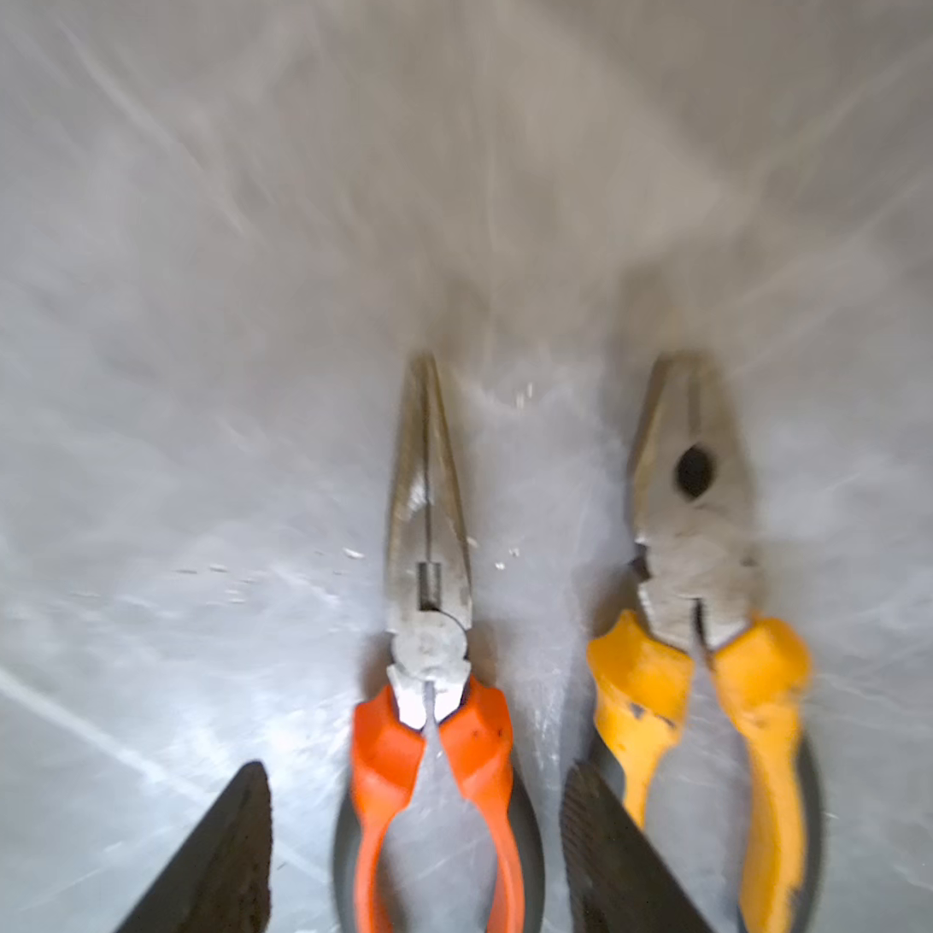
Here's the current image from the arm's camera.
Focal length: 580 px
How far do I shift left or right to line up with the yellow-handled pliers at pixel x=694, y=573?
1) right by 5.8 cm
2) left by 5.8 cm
1

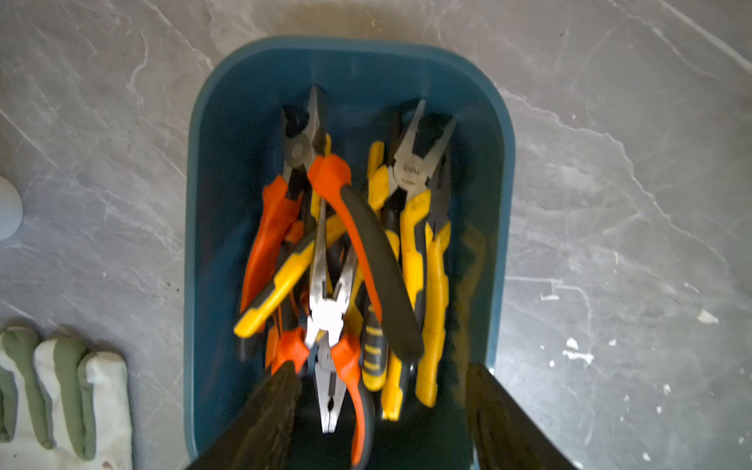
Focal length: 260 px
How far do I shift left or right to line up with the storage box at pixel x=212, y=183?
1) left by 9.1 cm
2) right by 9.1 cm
1

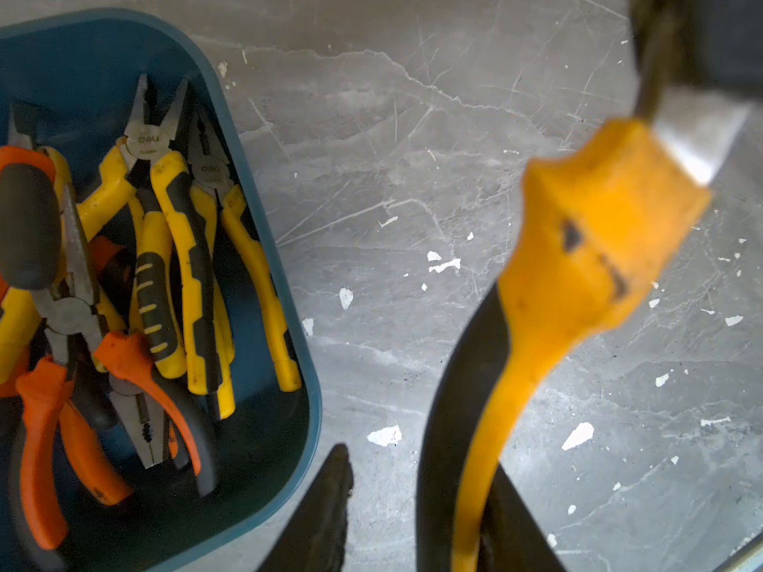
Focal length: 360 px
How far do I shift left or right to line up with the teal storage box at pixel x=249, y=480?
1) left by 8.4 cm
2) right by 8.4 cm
1

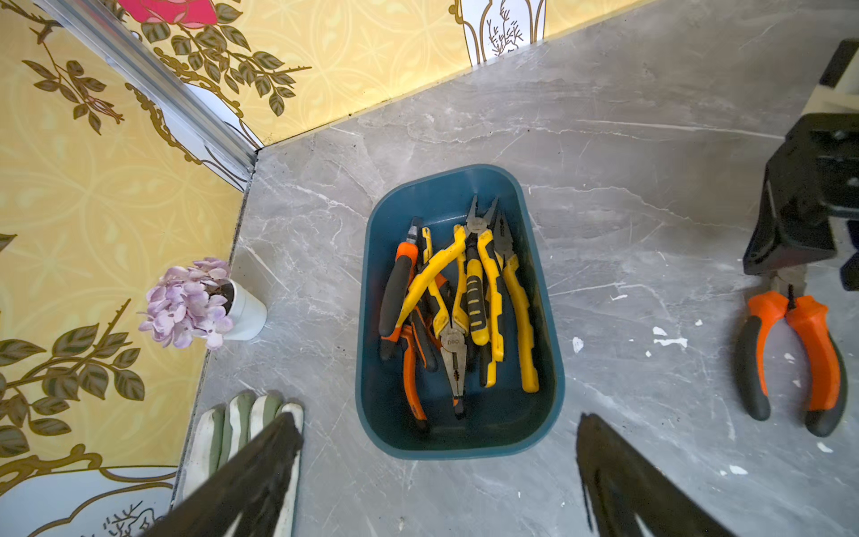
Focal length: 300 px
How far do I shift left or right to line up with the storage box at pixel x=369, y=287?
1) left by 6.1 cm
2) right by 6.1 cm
1

